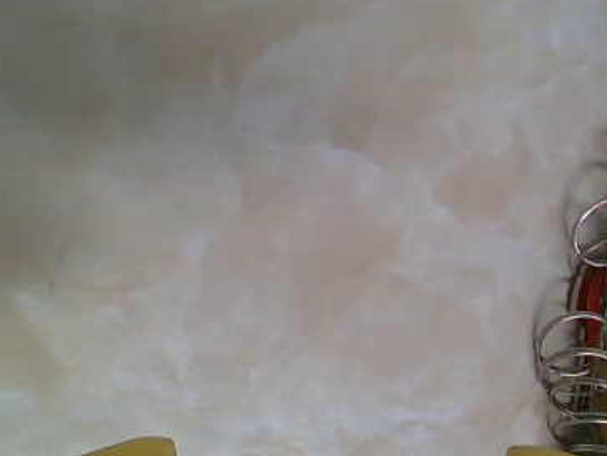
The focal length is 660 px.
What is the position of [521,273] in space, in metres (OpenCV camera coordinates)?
(0.062, 0.013, 0.183)

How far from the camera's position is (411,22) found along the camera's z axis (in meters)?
0.153

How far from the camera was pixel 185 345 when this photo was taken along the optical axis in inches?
5.50

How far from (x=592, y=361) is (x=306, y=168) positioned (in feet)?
0.383

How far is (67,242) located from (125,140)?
22 mm

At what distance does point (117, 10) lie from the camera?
0.123 meters

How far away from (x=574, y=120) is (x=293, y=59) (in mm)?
90

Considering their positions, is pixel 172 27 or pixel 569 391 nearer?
pixel 172 27

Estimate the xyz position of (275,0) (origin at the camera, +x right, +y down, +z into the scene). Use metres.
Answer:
(-0.006, -0.047, 0.136)

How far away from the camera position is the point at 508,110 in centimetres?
17.1

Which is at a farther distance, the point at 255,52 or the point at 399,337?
the point at 399,337

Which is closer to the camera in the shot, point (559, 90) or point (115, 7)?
point (115, 7)

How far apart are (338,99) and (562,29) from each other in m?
0.074

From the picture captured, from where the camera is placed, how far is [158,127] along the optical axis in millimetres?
130

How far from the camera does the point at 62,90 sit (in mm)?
121

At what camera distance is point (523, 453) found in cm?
8.5

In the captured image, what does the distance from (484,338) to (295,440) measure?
0.201ft

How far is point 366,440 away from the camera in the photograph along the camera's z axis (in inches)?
6.56

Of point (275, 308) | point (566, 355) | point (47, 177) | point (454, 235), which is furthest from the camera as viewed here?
point (566, 355)

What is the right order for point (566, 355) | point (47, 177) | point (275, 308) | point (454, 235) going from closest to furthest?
point (47, 177) → point (275, 308) → point (454, 235) → point (566, 355)

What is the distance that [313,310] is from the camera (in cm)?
15.3

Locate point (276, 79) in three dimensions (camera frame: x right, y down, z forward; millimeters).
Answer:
(-5, -31, 139)

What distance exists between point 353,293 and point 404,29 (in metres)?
0.063
